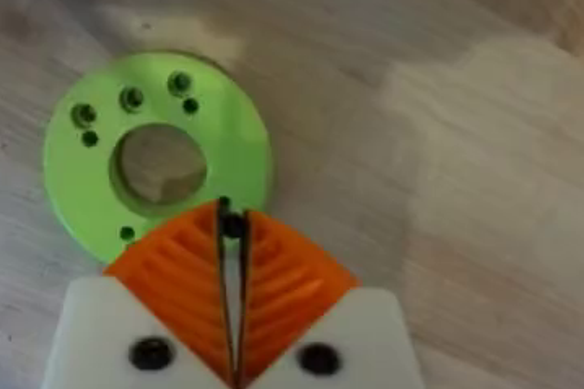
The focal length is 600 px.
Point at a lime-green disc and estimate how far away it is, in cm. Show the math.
Location: (156, 88)
Edges: (46, 184), (256, 111)
Apparent span = √((256 - 46)² + (184 - 111)²) = 222 px
Real span ≈ 8.5 cm
Distance = focal length × real span / apparent span = 600 × 8.5 / 222 = 23.0 cm
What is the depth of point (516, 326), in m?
0.275
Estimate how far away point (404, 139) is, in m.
0.248
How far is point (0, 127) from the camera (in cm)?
24.0
